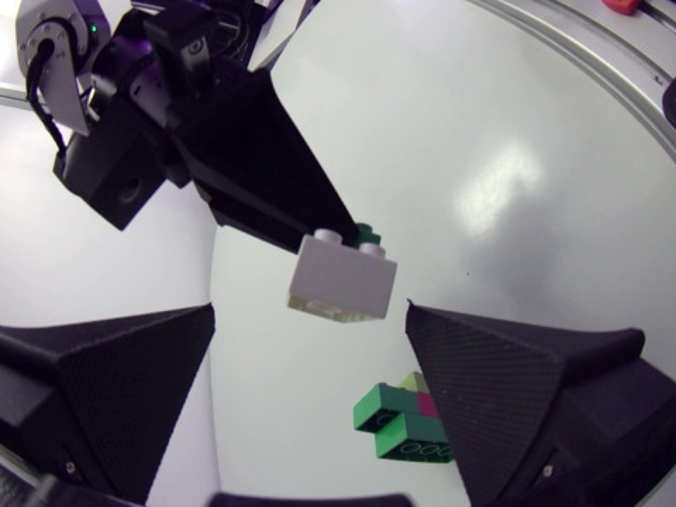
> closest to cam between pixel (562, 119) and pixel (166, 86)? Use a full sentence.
Of pixel (562, 119) and pixel (166, 86), the lower depth value goes to pixel (166, 86).
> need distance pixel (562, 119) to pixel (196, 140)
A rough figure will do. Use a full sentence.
Measured point to point, pixel (562, 119) and pixel (196, 140) are 222 mm apart.
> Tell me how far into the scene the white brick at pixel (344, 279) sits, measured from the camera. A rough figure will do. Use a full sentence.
Measured from the camera, the white brick at pixel (344, 279) is 97 mm away.
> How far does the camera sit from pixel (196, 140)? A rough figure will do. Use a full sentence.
Looking through the camera, pixel (196, 140) is about 106 mm away.
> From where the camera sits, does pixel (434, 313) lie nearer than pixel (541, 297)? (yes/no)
Yes
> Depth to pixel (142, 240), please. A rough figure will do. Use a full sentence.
From where the picture was taken, pixel (142, 240) is about 820 mm away.
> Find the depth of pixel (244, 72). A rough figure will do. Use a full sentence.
Pixel (244, 72) appears at a camera distance of 111 mm.
